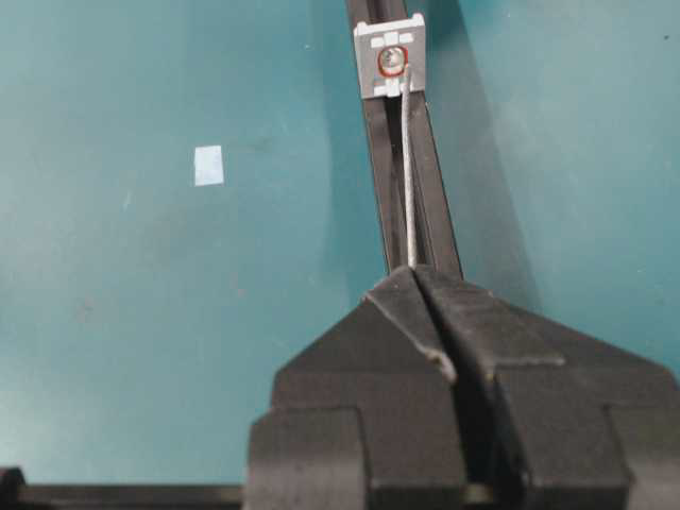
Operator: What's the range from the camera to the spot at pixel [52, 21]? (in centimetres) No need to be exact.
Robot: 31
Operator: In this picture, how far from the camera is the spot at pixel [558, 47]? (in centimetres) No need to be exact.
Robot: 27
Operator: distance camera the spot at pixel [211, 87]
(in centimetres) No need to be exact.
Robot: 28
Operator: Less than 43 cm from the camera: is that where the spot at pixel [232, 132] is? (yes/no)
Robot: yes
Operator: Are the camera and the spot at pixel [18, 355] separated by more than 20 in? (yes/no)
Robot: no
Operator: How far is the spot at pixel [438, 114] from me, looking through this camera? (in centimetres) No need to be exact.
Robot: 26
